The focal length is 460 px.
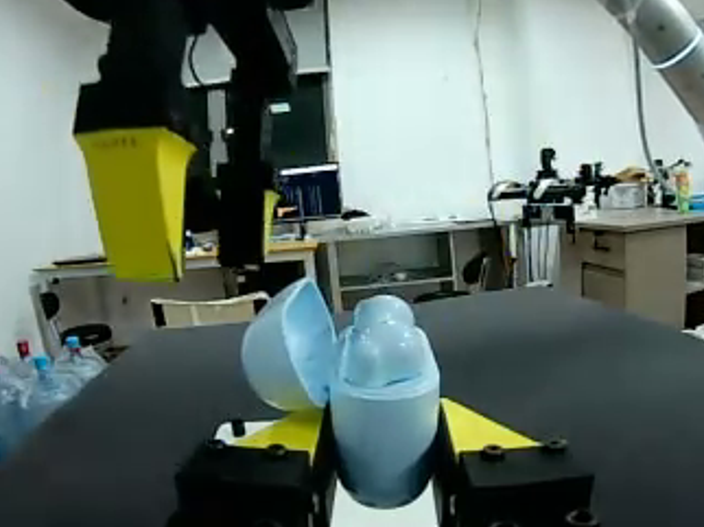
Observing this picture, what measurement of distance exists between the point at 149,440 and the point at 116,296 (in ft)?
9.357

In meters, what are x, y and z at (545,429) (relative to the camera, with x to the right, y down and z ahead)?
(0.140, 0.125, 0.303)

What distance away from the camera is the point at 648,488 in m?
0.203

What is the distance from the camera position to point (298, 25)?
2832 mm

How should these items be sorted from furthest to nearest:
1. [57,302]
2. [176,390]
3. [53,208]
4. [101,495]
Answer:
[53,208] > [57,302] > [176,390] > [101,495]

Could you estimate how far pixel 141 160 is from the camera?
0.096m

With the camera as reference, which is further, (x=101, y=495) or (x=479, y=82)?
(x=479, y=82)

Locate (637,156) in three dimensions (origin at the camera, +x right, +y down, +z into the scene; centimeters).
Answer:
(202.5, -73.8, 276.2)

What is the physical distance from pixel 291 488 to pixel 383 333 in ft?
0.144

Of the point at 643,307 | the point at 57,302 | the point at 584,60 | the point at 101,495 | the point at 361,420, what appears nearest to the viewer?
the point at 361,420

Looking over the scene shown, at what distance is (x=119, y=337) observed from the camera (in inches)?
111.93

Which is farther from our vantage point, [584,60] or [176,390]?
[584,60]

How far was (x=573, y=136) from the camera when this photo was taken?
9.046 feet

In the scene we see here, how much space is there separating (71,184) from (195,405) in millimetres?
2979

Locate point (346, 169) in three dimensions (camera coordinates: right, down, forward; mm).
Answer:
(-37, -599, 2903)

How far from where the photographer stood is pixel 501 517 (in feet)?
0.226

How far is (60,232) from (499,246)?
278.8cm

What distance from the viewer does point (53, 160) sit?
97.82 inches

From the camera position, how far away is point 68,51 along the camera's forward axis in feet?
8.393

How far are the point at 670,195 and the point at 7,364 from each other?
336.0 centimetres

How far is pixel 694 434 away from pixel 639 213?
2.114 meters

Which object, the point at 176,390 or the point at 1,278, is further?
the point at 1,278

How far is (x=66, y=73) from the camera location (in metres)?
2.573
